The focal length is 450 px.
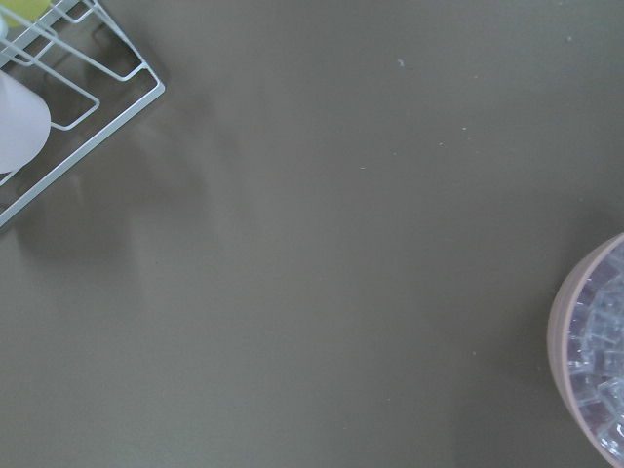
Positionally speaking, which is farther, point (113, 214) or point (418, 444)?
point (113, 214)

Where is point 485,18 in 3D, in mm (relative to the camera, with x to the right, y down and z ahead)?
(159, -202, 418)

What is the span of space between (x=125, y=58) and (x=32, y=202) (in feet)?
0.542

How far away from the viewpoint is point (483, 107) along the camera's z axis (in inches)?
16.31

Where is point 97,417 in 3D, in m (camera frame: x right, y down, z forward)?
(-0.202, 0.170, 0.424)

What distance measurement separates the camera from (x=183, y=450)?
41.7 centimetres

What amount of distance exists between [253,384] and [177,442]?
0.089 meters

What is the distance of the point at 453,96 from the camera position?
41.7 cm

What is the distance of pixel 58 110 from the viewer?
0.438 metres

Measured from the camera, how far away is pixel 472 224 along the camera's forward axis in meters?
0.410

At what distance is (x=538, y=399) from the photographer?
1.309 ft

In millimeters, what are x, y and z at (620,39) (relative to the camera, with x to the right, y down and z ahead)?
(280, -179, 409)

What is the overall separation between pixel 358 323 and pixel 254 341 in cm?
9.6

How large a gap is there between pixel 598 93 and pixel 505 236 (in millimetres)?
155

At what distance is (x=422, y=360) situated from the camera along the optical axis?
40.7cm

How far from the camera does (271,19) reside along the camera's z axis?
431mm

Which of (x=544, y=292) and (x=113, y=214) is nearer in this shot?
(x=544, y=292)

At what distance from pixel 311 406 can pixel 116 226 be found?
0.248m

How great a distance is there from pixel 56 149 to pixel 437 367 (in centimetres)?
41.3

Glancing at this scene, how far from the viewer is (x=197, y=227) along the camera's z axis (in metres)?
0.427
